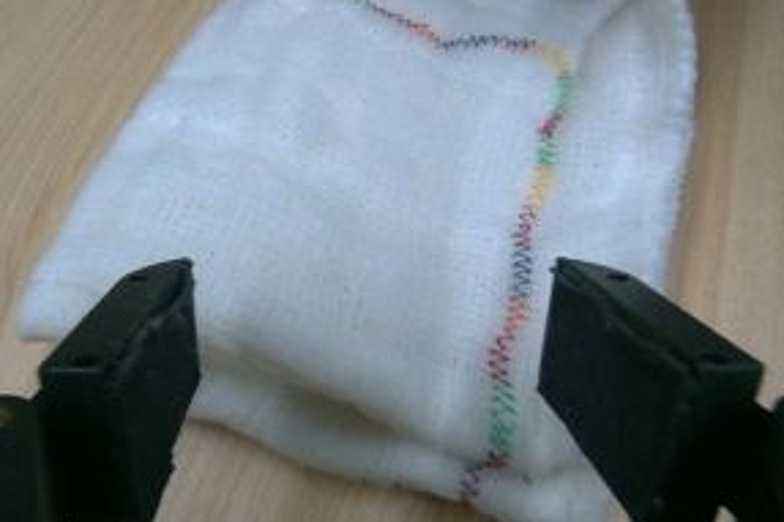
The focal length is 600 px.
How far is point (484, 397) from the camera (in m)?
0.116
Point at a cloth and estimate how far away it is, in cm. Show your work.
Pixel: (392, 143)
Endpoints: (113, 147), (661, 273)
Apparent span = √((661 − 113)² + (273 − 147)²) = 562 px
Physical span ≈ 12.3 cm
Distance from the camera = focal length × physical span ÷ apparent span = 600 × 12.3 ÷ 562 = 13.1 cm
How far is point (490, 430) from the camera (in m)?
0.115
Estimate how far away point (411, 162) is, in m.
0.134
